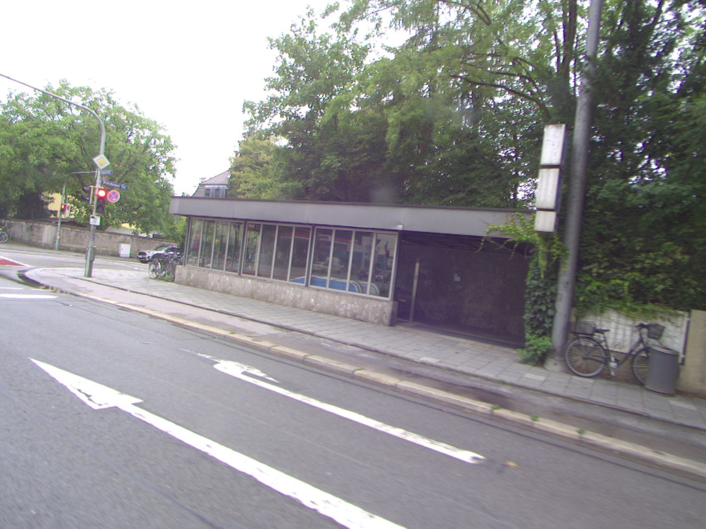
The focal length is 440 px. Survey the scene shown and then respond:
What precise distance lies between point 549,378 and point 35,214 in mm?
40649

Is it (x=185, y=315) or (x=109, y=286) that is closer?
(x=185, y=315)

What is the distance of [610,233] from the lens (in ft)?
27.5

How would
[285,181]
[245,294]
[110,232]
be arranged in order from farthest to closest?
1. [110,232]
2. [285,181]
3. [245,294]

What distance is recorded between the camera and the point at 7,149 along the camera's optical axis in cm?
2811

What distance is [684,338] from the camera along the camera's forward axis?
7.84 metres

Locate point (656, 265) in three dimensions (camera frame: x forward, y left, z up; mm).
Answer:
(8088, -5642, -18)

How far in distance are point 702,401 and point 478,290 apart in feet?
23.9

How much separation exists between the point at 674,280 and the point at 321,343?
6.57 m

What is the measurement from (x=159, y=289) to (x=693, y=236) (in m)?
13.6

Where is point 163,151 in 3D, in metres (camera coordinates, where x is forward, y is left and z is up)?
(37.17, 16.00, 9.19)

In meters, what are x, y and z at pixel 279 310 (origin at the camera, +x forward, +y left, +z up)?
(12.11, 2.05, -1.23)

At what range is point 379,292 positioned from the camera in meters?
13.2

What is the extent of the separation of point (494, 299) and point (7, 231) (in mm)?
38608

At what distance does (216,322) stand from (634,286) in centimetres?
838

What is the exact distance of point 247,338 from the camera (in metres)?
8.08

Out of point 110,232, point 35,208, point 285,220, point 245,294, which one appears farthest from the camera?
point 110,232

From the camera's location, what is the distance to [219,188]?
58190 mm

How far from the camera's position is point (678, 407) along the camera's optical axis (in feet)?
21.6

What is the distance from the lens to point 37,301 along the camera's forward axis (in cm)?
923

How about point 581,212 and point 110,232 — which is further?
point 110,232

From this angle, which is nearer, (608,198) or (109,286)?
(608,198)

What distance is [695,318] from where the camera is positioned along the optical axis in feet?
25.1
